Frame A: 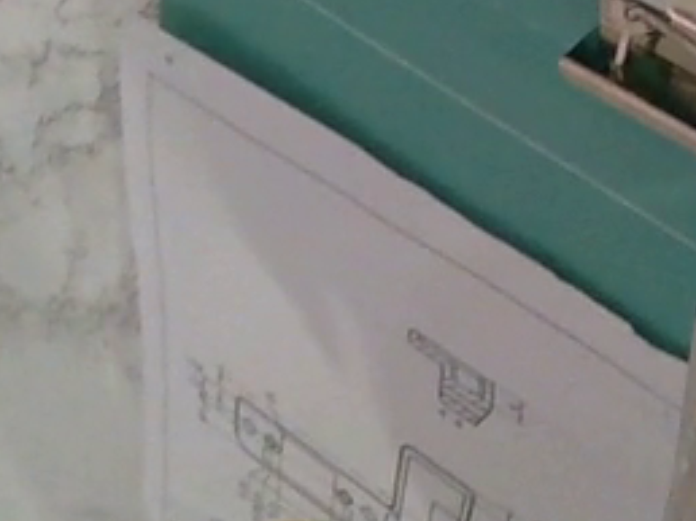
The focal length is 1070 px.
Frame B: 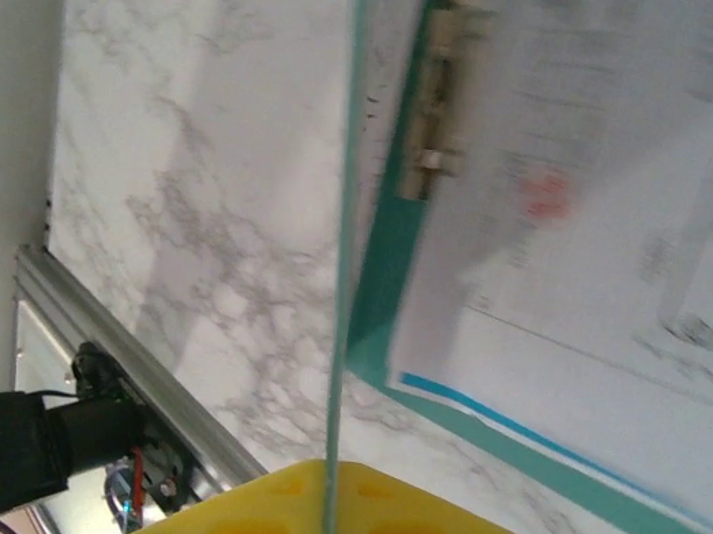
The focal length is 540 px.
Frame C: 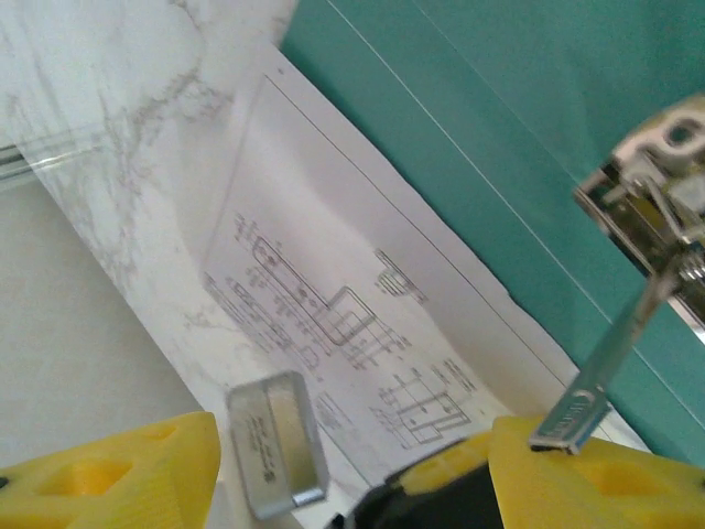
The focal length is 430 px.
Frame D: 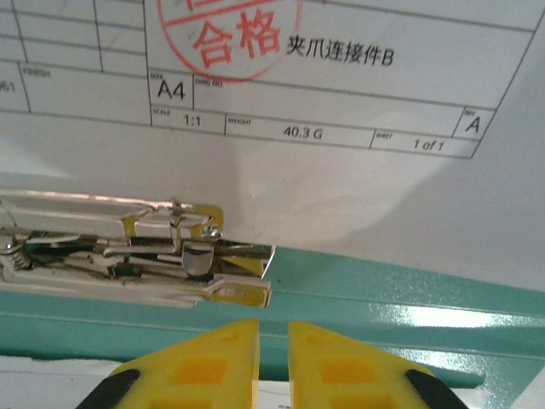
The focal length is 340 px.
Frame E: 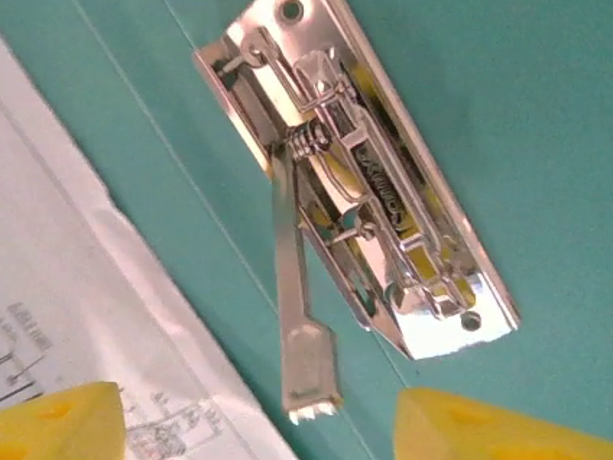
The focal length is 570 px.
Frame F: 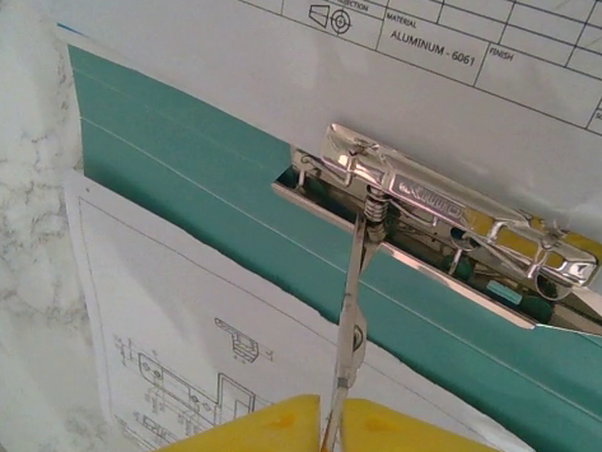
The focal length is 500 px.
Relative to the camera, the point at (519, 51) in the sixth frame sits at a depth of ninety-eight millimetres.
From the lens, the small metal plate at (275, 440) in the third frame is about one hundred forty millimetres away.
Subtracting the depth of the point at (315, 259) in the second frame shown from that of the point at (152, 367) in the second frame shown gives one hundred forty millimetres.
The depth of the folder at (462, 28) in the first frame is one hundred seventy-one millimetres.
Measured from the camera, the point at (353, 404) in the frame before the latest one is one hundred sixty-seven millimetres away.
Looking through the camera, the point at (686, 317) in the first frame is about one hundred sixty-two millimetres away.
